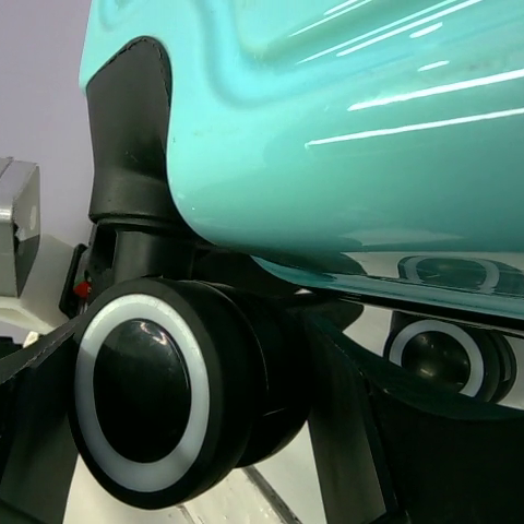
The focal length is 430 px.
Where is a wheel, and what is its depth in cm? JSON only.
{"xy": [140, 393], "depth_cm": 11.0}
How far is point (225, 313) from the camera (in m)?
0.111
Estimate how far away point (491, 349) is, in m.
0.213
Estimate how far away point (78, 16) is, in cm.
59.2
